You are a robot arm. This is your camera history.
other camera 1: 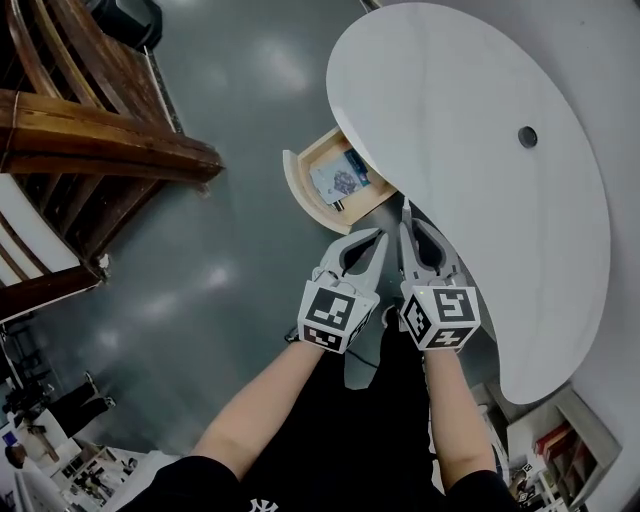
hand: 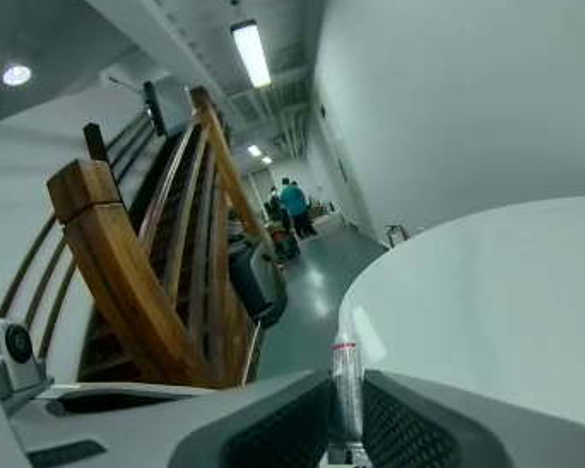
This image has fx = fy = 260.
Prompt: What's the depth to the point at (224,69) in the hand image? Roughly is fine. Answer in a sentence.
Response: Along the camera's viewing axis, the point at (224,69) in the hand image is 281 centimeters out.

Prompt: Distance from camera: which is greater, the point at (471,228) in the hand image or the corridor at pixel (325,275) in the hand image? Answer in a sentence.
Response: Comparing the corridor at pixel (325,275) in the hand image and the point at (471,228) in the hand image, the more distant object is the corridor at pixel (325,275) in the hand image.

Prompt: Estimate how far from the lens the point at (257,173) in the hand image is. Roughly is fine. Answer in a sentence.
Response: The camera is separated from the point at (257,173) in the hand image by 542 centimeters.

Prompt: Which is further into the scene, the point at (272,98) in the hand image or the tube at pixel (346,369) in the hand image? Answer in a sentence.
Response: Of the point at (272,98) in the hand image and the tube at pixel (346,369) in the hand image, the more distant from the viewpoint is the point at (272,98) in the hand image.

